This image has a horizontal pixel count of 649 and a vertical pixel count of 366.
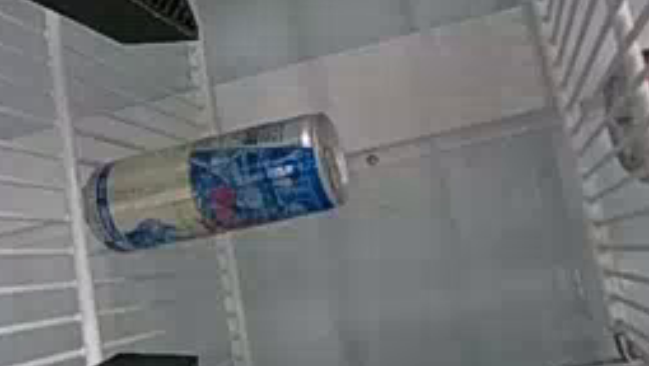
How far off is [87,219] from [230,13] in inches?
10.43

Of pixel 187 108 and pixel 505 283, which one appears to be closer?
pixel 505 283

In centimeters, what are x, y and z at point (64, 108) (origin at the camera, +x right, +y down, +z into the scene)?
(-13.5, -4.0, 31.2)

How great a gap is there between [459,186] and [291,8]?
0.216 m

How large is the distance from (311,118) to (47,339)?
14.25 inches

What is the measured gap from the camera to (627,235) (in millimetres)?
381

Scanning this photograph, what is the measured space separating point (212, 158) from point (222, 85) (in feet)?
0.684

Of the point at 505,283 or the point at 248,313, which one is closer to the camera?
the point at 505,283

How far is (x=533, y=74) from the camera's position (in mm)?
403

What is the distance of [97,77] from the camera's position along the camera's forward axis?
1.697 feet

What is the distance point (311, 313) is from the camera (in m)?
0.453

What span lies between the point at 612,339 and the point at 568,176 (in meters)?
0.123

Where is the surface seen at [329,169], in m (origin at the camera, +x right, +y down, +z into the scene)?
(0.004, -0.007, 0.289)

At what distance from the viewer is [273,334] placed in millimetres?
460

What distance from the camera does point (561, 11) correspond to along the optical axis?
362 millimetres

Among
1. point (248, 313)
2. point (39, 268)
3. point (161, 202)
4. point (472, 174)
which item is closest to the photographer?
point (161, 202)

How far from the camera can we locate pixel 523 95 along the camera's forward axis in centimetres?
40.4

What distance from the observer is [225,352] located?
46.2cm

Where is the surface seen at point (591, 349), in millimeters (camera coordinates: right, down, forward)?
(196, 123, 382)

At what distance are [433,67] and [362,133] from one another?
77mm

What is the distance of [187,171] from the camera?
0.296 metres

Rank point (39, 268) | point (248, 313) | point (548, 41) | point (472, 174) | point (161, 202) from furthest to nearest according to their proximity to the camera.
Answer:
point (39, 268) > point (248, 313) > point (472, 174) > point (548, 41) > point (161, 202)

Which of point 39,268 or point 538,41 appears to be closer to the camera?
point 538,41
